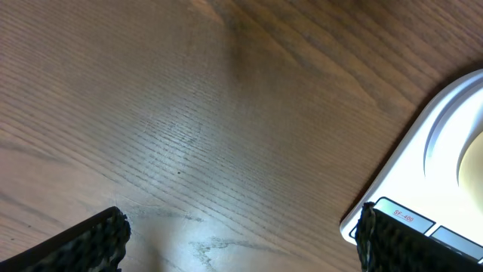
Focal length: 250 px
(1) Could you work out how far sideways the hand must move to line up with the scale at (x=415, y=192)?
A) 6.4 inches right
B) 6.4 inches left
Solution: A
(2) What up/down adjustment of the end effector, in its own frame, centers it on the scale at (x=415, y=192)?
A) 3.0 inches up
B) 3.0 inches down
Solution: B
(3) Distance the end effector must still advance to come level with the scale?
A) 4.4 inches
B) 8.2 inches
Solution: A
